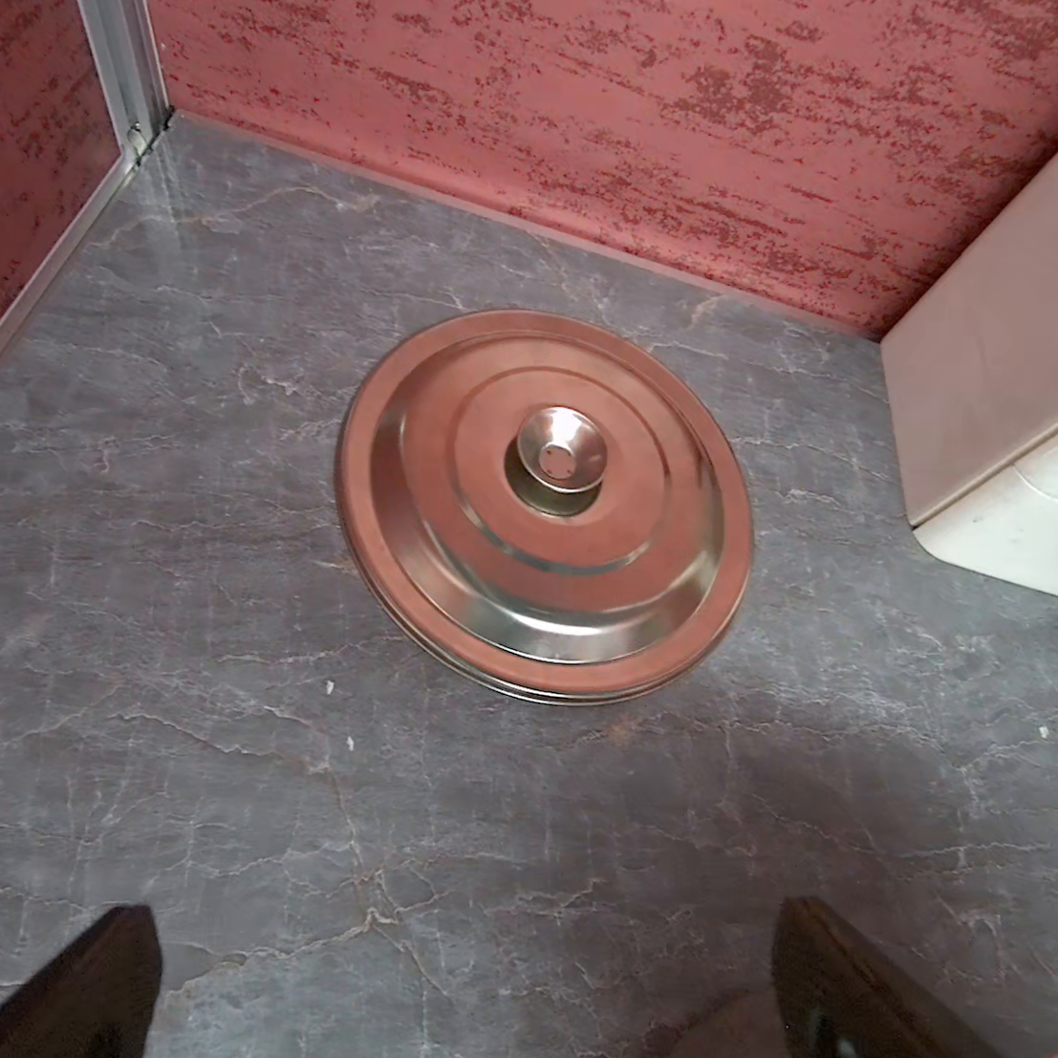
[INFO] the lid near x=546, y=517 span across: 10.2 inches.
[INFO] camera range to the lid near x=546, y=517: 14.8 inches.
